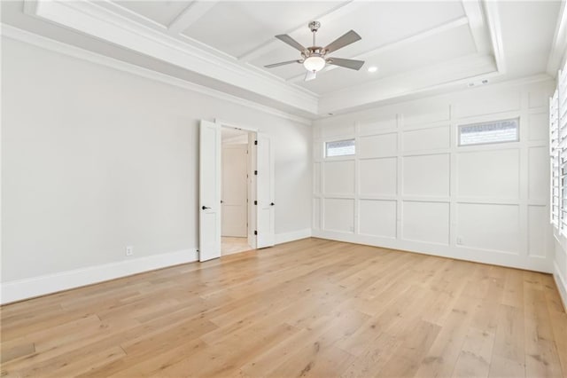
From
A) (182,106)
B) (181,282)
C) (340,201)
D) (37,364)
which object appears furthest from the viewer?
(340,201)

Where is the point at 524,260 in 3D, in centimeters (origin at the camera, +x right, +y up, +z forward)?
(375, -111, 418)

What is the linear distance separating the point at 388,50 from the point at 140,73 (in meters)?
3.63

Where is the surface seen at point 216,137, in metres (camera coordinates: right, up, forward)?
(-1.19, 0.91, 4.80)

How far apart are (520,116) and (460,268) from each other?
2.57 metres

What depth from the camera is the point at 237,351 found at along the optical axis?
209 cm

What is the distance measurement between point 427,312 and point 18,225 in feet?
14.8

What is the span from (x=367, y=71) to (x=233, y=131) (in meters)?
3.91

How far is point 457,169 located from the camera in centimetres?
478

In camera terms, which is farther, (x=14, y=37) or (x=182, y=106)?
(x=182, y=106)

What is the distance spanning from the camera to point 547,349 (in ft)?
7.00

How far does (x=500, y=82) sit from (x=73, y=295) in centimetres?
679

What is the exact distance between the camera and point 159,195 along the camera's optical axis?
4.16 m

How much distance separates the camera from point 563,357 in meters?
2.04

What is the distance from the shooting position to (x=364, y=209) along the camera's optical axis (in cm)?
600

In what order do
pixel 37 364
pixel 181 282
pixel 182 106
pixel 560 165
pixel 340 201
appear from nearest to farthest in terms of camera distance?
pixel 37 364, pixel 560 165, pixel 181 282, pixel 182 106, pixel 340 201

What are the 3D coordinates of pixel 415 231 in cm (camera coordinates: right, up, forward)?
(259, -83, 528)

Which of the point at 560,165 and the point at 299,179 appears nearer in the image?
the point at 560,165

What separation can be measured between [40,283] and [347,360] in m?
3.48

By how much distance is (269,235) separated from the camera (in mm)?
5770

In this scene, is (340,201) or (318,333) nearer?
(318,333)

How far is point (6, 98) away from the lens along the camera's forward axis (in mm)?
2926

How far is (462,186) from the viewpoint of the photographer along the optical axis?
4734 millimetres
